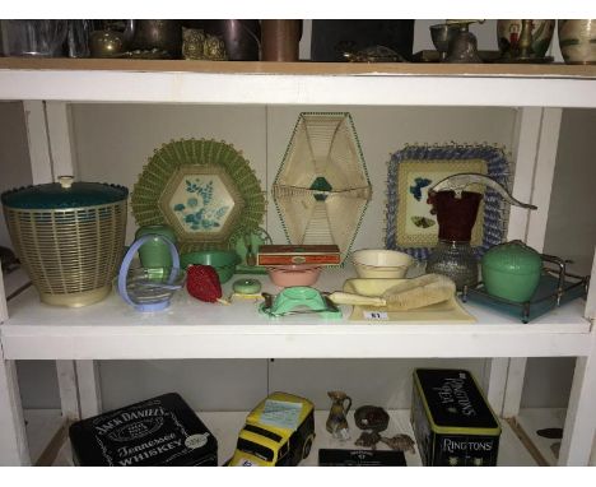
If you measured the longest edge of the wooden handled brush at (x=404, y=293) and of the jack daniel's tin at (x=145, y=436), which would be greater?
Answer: the jack daniel's tin
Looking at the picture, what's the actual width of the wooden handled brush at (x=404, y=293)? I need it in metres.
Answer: ~0.05 m
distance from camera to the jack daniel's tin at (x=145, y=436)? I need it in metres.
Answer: ~1.38 m
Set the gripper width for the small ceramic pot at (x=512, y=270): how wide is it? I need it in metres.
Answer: ~0.10 m
